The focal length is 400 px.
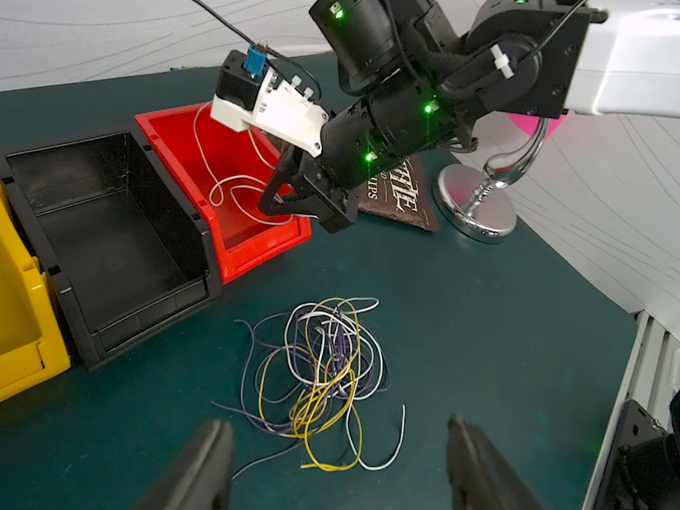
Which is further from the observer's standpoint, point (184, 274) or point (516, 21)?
point (184, 274)

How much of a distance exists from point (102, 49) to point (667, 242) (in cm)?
86.1

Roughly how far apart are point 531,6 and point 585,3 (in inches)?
1.06

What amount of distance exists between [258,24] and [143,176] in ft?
1.327

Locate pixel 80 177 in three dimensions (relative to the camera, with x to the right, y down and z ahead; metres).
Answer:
(-0.249, -0.071, 0.383)

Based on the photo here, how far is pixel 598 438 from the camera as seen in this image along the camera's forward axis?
0.498 meters

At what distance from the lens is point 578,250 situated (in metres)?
0.715

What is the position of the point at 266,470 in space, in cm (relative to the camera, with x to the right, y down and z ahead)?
(-6.0, 16.2, 34.5)

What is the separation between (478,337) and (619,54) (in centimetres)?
36.5

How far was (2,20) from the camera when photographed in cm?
41.8

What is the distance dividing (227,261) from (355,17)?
23.3 cm

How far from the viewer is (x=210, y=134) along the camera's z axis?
1.547ft

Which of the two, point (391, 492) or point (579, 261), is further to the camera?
point (579, 261)

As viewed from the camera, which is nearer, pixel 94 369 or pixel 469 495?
pixel 469 495

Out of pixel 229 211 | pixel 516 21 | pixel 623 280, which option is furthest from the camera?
pixel 623 280

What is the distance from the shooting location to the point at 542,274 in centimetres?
63.7

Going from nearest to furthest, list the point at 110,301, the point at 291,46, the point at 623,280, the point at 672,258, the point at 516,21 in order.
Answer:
the point at 516,21 < the point at 110,301 < the point at 672,258 < the point at 623,280 < the point at 291,46

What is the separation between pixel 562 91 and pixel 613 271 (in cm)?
59.2

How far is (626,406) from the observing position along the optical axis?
534 mm

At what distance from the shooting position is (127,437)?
1.053 ft

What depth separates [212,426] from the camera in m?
0.093

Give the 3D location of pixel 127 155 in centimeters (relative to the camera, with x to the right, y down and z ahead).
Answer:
(-21.4, -9.5, 40.0)

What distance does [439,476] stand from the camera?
1.306ft
